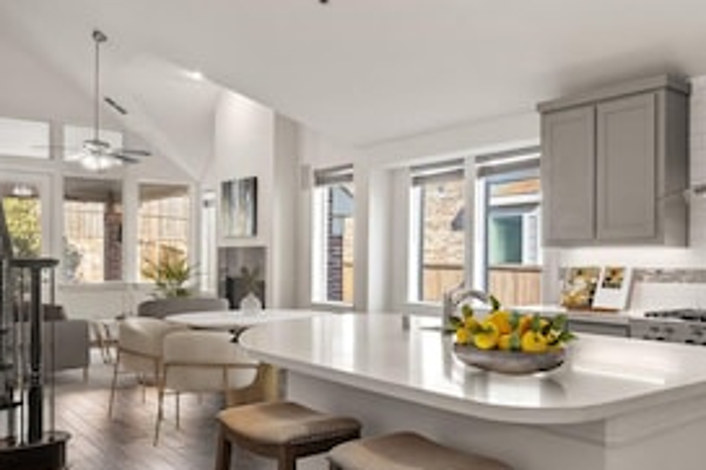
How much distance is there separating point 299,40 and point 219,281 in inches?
176

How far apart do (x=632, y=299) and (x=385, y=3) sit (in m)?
2.52

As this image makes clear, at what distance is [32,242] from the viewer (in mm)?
9585

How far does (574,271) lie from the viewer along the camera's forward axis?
16.4 ft

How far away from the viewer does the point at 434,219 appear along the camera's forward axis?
22.0ft

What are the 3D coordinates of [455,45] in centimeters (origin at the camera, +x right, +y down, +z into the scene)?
(72, -127, 489)

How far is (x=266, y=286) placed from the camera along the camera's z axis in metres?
8.31

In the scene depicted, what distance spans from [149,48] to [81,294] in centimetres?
387

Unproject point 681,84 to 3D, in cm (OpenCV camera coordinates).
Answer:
(201, -91, 420)

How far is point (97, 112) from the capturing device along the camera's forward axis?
9.37 meters

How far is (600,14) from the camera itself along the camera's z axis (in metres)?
4.03

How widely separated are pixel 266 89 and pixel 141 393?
289cm

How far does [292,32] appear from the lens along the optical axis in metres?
5.59

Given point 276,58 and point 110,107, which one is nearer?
point 276,58

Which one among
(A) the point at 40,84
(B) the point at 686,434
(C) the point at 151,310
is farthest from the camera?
(A) the point at 40,84

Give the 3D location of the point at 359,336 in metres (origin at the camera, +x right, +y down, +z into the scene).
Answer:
(0.05, 0.40, 2.91)

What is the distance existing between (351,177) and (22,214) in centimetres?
446

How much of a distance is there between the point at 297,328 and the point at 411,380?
132 cm

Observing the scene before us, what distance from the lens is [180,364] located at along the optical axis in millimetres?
4822

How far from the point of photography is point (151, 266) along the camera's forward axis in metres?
10.3

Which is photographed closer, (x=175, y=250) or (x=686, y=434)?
(x=686, y=434)

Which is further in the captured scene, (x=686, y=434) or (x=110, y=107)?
(x=110, y=107)

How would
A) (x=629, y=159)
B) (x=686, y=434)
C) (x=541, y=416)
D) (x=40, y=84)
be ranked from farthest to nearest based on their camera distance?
(x=40, y=84) > (x=629, y=159) > (x=686, y=434) > (x=541, y=416)
